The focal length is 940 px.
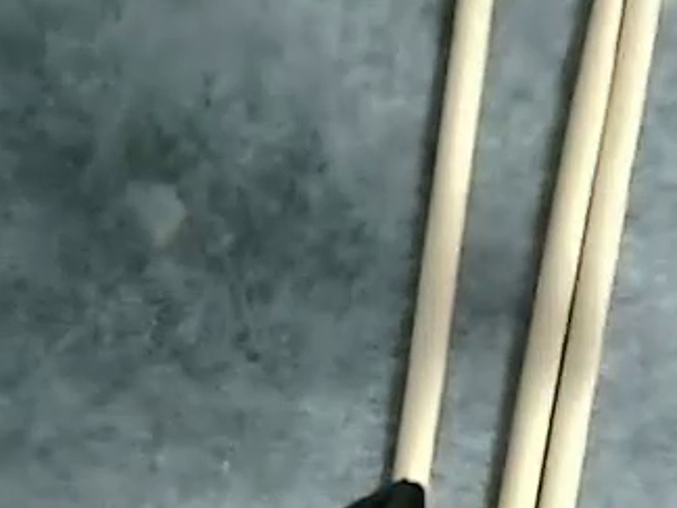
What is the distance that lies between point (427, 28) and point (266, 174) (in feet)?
0.113

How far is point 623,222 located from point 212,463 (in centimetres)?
7.6

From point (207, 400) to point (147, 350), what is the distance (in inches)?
0.46

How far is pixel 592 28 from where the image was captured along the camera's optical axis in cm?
15.2

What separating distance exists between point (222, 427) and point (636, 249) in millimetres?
73

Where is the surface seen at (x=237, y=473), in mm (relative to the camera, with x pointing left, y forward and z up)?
(15, 147, -34)

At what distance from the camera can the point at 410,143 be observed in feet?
0.499

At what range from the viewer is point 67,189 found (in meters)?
0.148

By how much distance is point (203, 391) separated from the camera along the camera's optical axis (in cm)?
14.8

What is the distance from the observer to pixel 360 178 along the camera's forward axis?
0.151 m

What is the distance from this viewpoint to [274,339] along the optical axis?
0.149 m

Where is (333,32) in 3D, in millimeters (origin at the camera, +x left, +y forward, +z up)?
(0, 151, 34)

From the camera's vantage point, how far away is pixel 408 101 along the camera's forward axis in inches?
5.99

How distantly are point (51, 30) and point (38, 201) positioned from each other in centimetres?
2.5

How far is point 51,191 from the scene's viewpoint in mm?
148

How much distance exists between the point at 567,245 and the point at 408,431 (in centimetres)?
3.9

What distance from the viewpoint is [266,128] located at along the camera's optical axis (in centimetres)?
15.1

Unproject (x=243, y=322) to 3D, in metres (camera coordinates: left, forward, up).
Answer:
(0.014, 0.149, -0.011)
